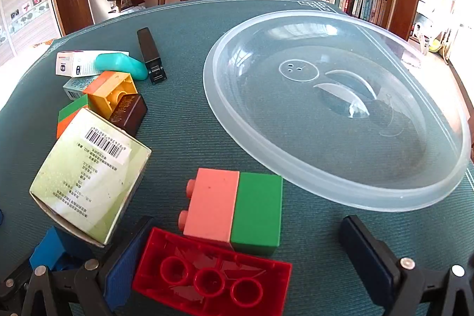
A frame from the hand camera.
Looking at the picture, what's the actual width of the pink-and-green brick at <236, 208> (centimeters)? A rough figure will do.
I'd put it at 4 centimeters.

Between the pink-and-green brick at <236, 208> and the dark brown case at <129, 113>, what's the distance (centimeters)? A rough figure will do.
Roughly 11 centimeters in a straight line.

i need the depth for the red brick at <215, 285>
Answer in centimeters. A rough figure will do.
That's 7 centimeters.

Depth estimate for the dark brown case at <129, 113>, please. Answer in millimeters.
I'd say 138 millimeters.

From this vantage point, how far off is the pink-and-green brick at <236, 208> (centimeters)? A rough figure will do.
The camera is 8 centimeters from the pink-and-green brick at <236, 208>.

